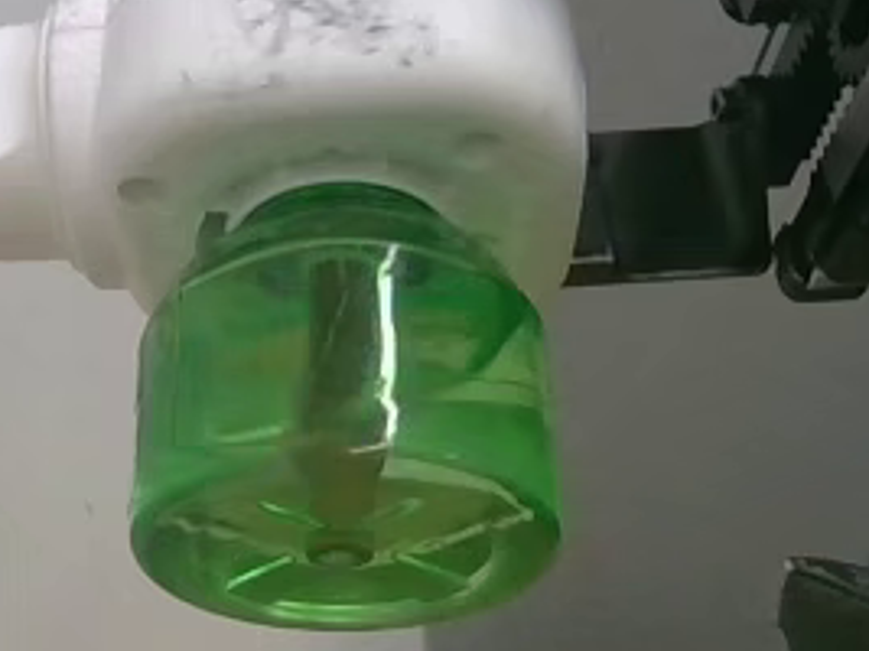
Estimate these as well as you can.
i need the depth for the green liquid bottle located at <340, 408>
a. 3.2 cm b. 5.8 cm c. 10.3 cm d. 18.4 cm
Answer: c.
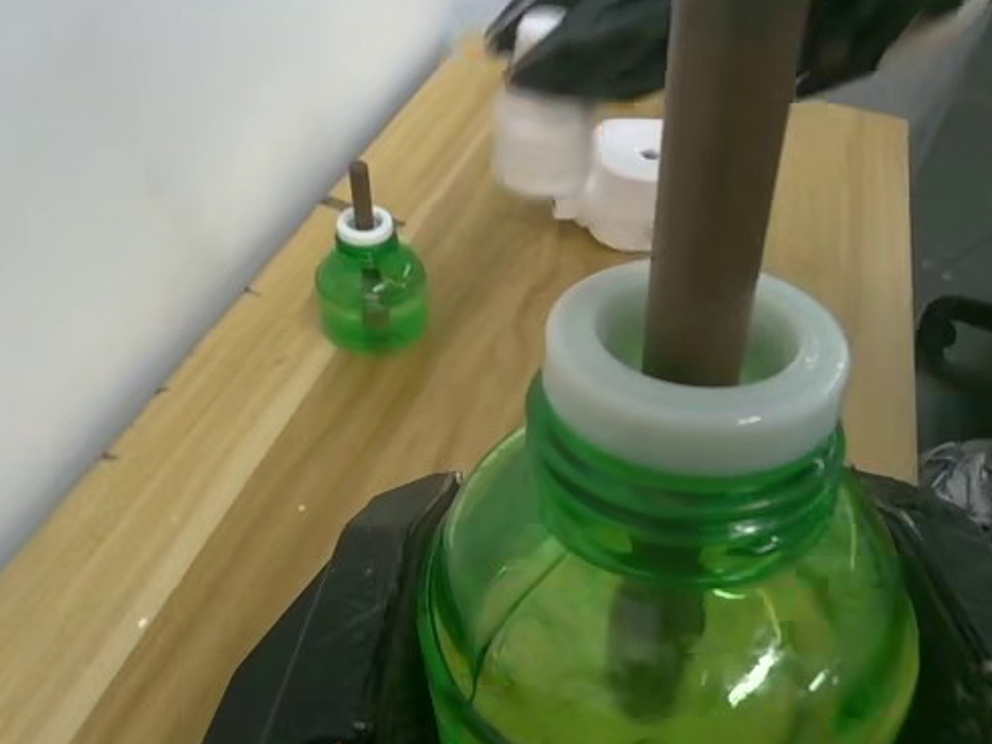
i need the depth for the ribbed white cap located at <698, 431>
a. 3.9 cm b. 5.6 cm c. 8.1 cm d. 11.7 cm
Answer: b.
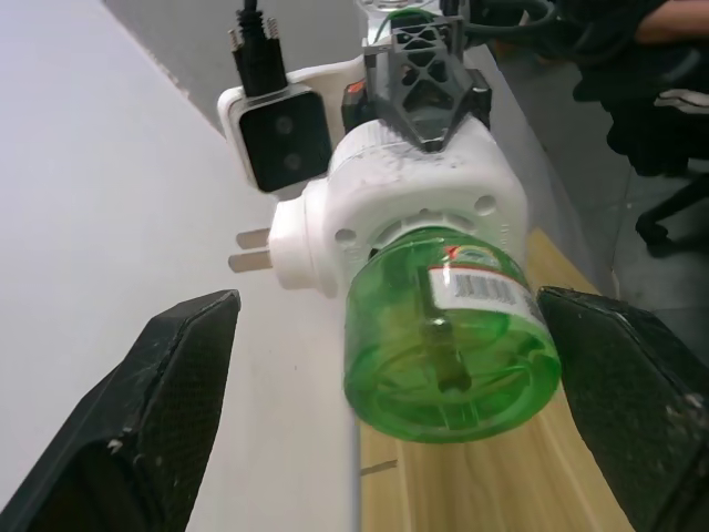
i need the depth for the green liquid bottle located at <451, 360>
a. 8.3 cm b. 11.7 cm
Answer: a.
